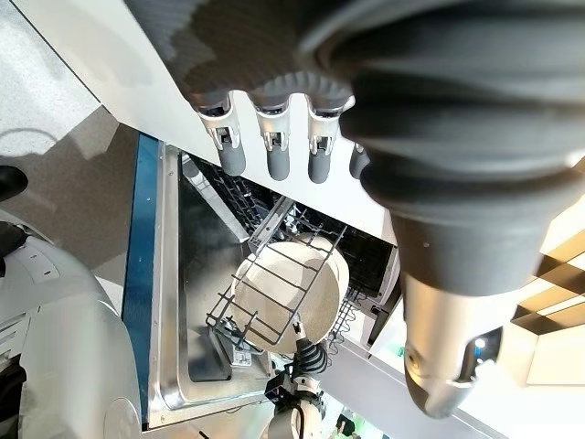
Estimate, in the real 3D scene, the distance from pixel (21,205) to pixel (70,158). Approximately 5.6 in
Estimate, in the real 3D scene, the distance from pixel (306,273) to pixel (132,221). Approximately 12.4 in
Estimate, in the real 3D scene, the distance from pixel (87,70) to pixel (115,155). Approximately 9.4 in
Please report the distance between the lens and pixel (21,205). Approximately 24.6 in
Is the distance from the camera to pixel (28,91) greater than the distance to pixel (115,155)? Nope
Looking at this photo, what's the depth of pixel (132,221)? Approximately 19.1 in
What is the distance between the camera and pixel (87,70)? Approximately 20.1 in
